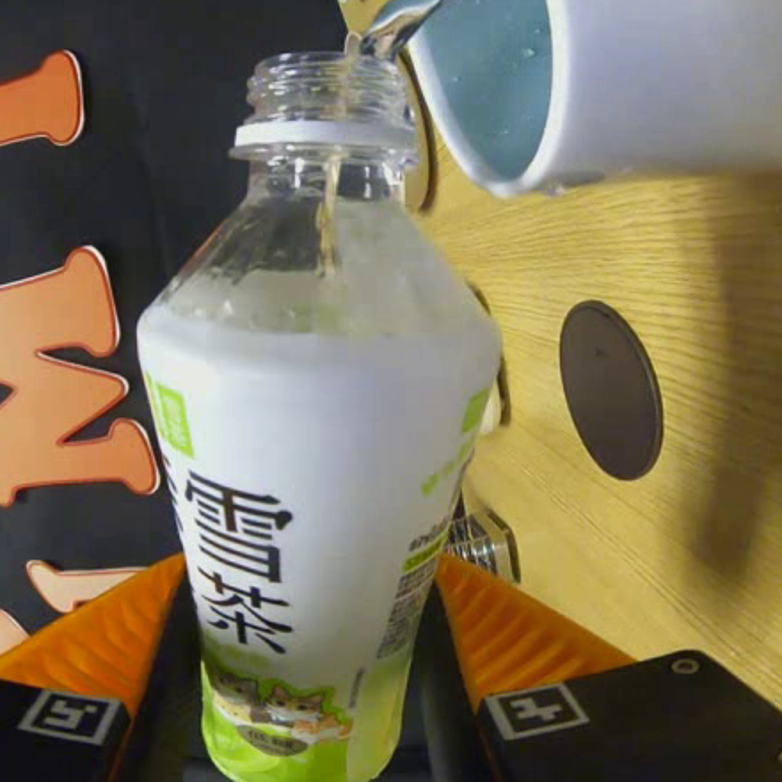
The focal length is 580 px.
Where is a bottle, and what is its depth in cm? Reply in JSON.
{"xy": [319, 345], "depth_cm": 7.6}
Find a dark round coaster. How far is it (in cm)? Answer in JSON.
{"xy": [612, 390], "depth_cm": 26.3}
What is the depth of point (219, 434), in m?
0.080
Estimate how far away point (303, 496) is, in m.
0.081
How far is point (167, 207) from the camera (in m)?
0.694
